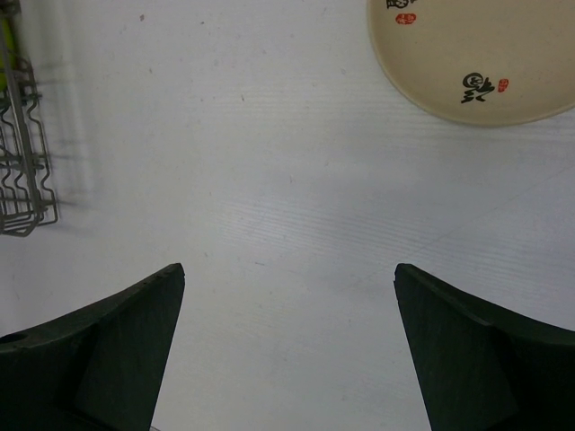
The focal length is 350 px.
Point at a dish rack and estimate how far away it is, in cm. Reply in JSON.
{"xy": [27, 168], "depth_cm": 39.8}
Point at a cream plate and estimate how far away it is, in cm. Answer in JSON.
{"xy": [478, 62], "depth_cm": 21.2}
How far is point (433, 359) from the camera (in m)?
0.110
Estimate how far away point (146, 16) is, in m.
0.323
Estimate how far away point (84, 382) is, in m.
0.079
